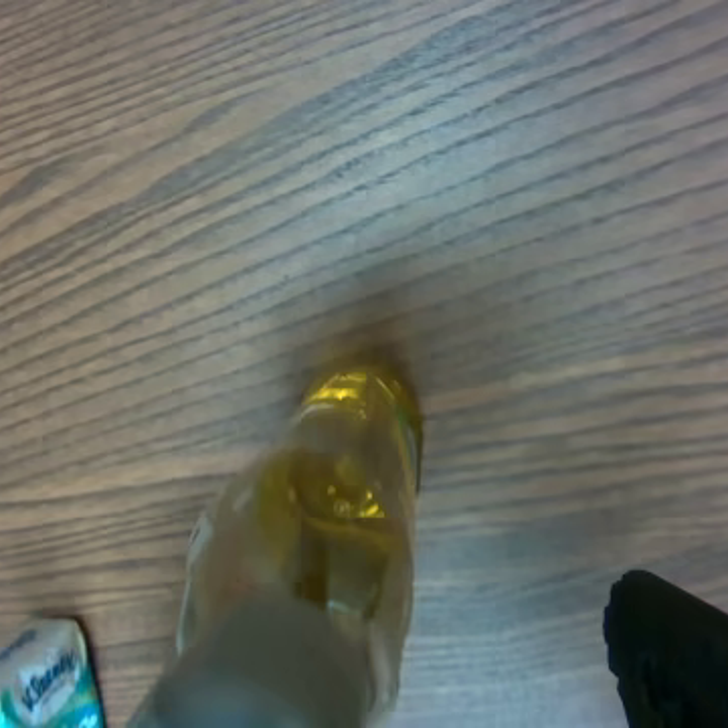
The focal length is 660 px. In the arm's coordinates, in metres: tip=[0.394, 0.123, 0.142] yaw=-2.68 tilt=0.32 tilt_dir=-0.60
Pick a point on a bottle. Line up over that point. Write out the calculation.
Bottle: pixel (298, 589)
Going straight down, the gripper lands at: (294, 600)
Offset right in the picture: about 0.000 m
Offset up in the picture: about 0.000 m
Picture right, in the arm's axes = (cos(yaw), sin(yaw)) = (cos(-2.68), sin(-2.68)) = (-0.895, -0.445)
Picture up, in the arm's axes = (-sin(yaw), cos(yaw)) = (0.445, -0.895)
Move = offset right * picture right + offset up * picture up = 0.000 * (-0.895, -0.445) + 0.000 * (0.445, -0.895) = (0.000, 0.000) m
Target = tip + move = (0.394, 0.123) + (0.000, 0.000) = (0.394, 0.123) m
Length of the move = sqrt(0.000^2 + 0.000^2) = 0.000 m
Lined up before moving (within 0.02 m)? 0.000 < 0.02, so yes
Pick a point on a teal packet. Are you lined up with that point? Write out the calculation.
Teal packet: pixel (29, 688)
Going straight down, the gripper lands at: (294, 600)
Offset right in the picture: about -0.116 m
Offset up in the picture: about -0.104 m
Picture right, in the arm's axes = (cos(yaw), sin(yaw)) = (cos(-2.68), sin(-2.68)) = (-0.895, -0.445)
Picture up, in the arm's axes = (-sin(yaw), cos(yaw)) = (0.445, -0.895)
Move = offset right * picture right + offset up * picture up = -0.116 * (-0.895, -0.445) + (-0.104) * (0.445, -0.895) = (0.058, 0.145) m
Target = tip + move = (0.394, 0.123) + (0.058, 0.145) = (0.452, 0.268) m
Length of the move = sqrt(0.058^2 + 0.145^2) = 0.156 m
Lined up (within 0.02 m)? 0.156 >= 0.02, so no
